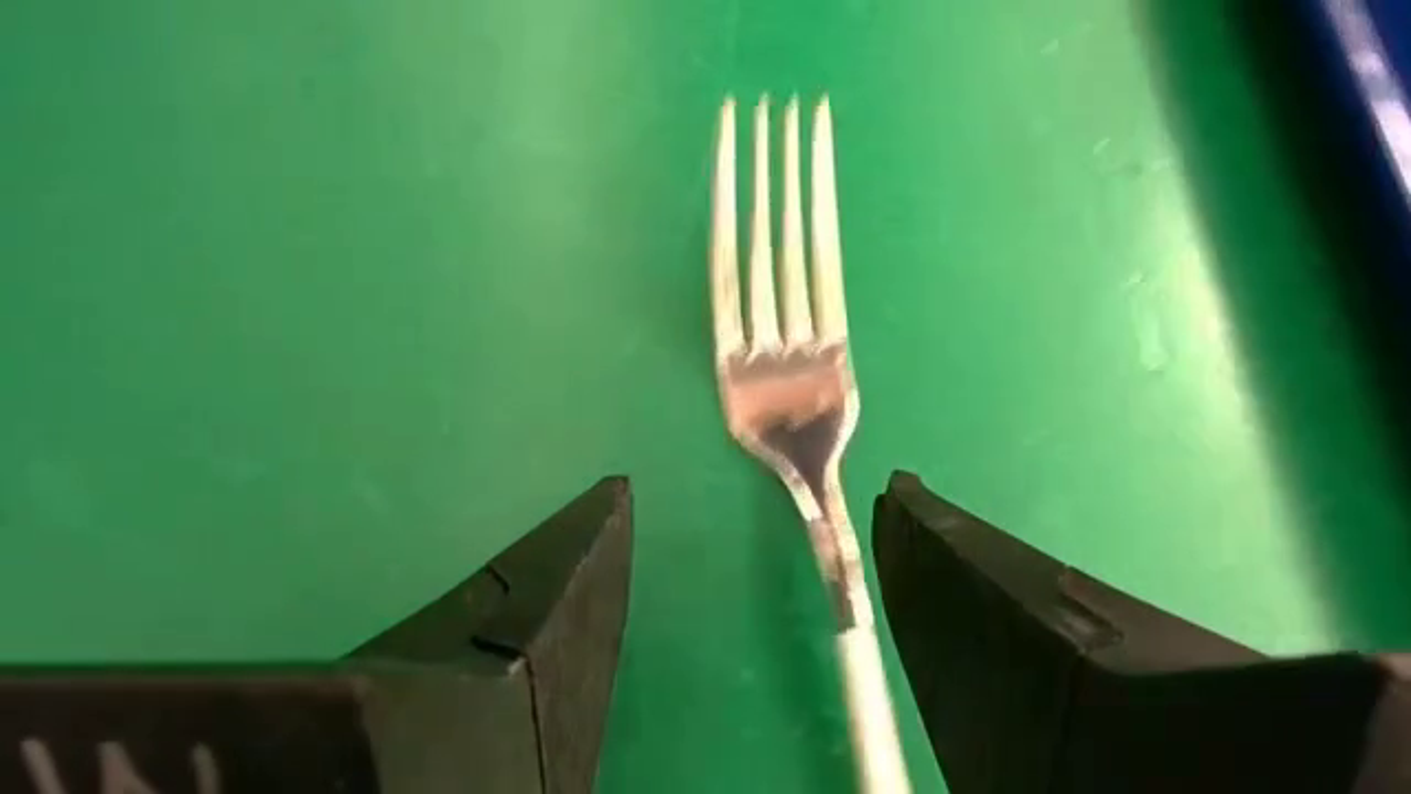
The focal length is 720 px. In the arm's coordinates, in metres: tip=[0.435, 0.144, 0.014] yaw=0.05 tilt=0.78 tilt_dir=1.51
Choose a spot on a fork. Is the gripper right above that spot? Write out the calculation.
Fork: pixel (788, 378)
Where the gripper would land: (755, 533)
Gap right in the picture ≈ 0.006 m
Gap up in the picture ≈ 0.028 m
Picture right, in the arm's axes = (cos(yaw), sin(yaw)) = (cos(0.05), sin(0.05)) = (0.999, 0.050)
Picture up, in the arm's axes = (-sin(yaw), cos(yaw)) = (-0.050, 0.999)
Move = gap right × picture right + gap up × picture up = 0.006 × (0.999, 0.050) + 0.028 × (-0.050, 0.999) = (0.005, 0.028) m
Goal = tip + move = (0.435, 0.144) + (0.005, 0.028) = (0.440, 0.172) m
Length of the move = √(0.005² + 0.028²) = 0.028 m
Lined up (within 0.02 m)? 0.028 ≥ 0.02, so no
